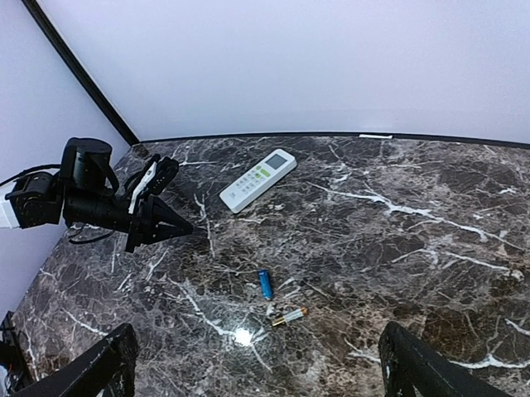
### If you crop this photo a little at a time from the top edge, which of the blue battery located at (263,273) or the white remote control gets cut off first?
the white remote control

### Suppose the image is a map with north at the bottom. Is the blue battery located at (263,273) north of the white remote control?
yes

